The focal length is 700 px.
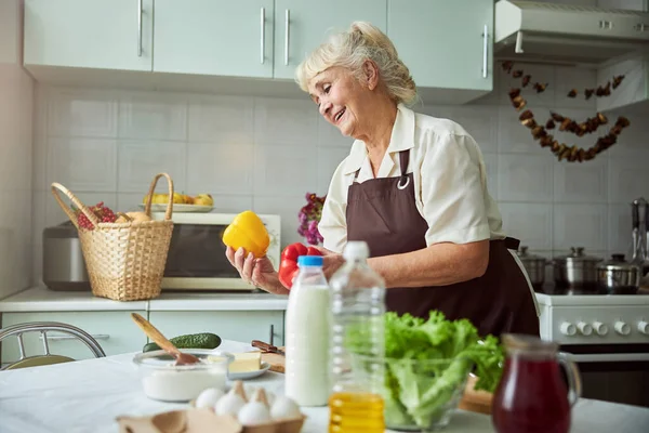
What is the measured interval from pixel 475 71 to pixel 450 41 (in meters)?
0.15

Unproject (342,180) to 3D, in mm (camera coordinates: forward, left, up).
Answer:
(1875, -48, 97)

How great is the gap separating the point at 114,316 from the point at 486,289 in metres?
1.29

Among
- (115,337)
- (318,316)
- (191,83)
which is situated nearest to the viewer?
(318,316)

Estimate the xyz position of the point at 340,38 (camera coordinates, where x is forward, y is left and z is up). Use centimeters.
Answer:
(170, -4, 43)

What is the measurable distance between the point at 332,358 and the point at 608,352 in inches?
70.2

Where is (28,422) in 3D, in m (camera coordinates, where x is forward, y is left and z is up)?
(1.01, 0.43, -0.30)

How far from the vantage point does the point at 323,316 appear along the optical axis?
1.01m

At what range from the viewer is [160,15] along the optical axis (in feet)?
8.35

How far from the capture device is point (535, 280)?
2820 millimetres

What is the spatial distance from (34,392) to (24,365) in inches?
19.2

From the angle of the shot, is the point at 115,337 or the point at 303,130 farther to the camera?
the point at 303,130

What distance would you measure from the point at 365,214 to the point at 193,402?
2.88ft

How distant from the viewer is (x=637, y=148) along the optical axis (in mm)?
3303

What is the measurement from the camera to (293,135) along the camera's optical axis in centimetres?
302

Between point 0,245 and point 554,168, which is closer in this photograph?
point 0,245

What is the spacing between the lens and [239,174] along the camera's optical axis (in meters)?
2.97

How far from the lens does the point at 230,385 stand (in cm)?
117

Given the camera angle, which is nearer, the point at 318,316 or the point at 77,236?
the point at 318,316

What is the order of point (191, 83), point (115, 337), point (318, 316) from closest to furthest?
point (318, 316)
point (115, 337)
point (191, 83)

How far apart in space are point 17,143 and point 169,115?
62 cm

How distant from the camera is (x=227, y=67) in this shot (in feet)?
8.50

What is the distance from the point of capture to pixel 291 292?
1.03m
